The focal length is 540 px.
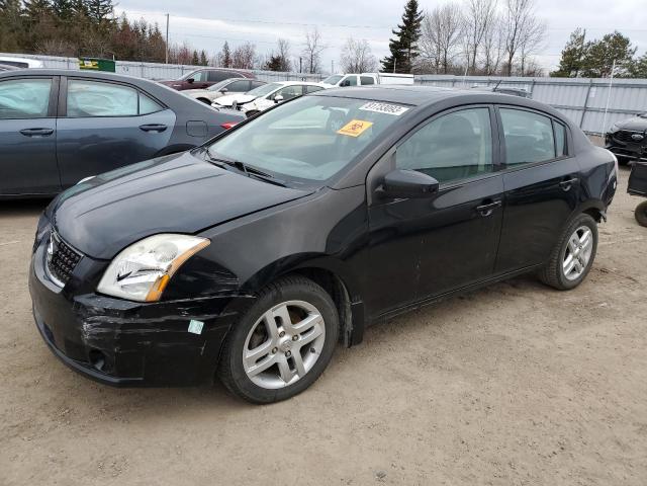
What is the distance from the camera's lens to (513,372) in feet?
10.6

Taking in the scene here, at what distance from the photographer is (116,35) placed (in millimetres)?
55438

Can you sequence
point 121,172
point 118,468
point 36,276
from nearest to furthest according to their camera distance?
point 118,468 → point 36,276 → point 121,172

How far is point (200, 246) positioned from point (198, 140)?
12.8ft

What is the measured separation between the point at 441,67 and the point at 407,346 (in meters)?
57.5

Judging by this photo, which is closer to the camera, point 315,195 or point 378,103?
point 315,195

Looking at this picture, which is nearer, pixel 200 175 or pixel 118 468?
pixel 118 468

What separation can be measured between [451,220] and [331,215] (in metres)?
0.92

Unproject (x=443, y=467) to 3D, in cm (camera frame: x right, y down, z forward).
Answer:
(53, 100, 242)

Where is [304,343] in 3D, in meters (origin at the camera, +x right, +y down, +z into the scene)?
(-0.10, 0.52, 2.81)

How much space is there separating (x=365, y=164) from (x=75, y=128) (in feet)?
12.6

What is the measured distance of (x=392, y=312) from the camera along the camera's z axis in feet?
10.7

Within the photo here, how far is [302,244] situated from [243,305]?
422 mm

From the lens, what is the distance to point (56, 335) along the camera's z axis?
255 cm

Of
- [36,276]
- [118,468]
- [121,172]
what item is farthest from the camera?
[121,172]

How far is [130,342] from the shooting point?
234 centimetres

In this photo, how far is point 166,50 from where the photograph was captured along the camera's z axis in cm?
5431

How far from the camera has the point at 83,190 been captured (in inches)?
124

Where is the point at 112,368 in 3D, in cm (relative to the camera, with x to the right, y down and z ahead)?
(-93, 55, 239)

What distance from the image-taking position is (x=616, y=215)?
7.58 m

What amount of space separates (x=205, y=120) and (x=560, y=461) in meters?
4.96

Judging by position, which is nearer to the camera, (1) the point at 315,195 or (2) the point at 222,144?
(1) the point at 315,195

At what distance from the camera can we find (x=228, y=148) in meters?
3.69
